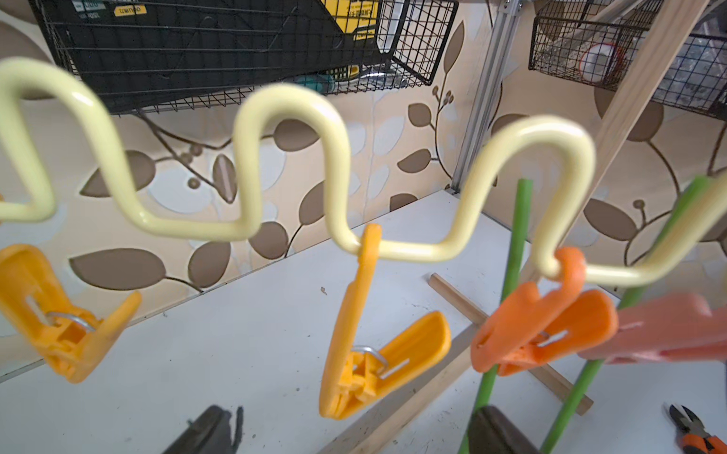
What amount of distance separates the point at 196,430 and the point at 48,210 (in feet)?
0.20

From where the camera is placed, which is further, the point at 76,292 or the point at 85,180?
the point at 76,292

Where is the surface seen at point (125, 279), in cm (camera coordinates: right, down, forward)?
(-35.1, 7.3, 45.2)

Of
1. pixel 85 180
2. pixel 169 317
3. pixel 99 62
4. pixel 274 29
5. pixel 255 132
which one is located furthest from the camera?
pixel 169 317

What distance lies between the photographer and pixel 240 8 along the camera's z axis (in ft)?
0.78

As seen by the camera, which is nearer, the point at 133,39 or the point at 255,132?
the point at 255,132

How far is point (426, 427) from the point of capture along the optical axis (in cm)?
38.8

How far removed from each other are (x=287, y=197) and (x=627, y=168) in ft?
2.06

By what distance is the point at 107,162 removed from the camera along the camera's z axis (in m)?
0.07

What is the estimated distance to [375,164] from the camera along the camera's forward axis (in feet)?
2.19

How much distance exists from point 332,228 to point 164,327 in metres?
0.51

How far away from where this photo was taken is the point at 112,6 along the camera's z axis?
0.642 ft

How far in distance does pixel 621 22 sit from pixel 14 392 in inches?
36.62

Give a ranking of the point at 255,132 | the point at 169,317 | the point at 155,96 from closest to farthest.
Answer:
the point at 255,132 < the point at 155,96 < the point at 169,317

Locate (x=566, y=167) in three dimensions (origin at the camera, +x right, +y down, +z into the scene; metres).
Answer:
(0.042, -0.011, 0.067)

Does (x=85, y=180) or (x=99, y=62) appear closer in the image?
(x=99, y=62)

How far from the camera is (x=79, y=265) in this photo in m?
0.41

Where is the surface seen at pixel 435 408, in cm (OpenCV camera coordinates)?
(9.4, 22.4, 40.9)

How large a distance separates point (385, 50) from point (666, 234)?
1.338ft

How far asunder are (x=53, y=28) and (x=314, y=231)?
18.91 inches

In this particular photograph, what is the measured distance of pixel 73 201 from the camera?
371 millimetres

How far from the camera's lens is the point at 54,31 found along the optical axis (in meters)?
0.19

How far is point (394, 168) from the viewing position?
2.331 ft
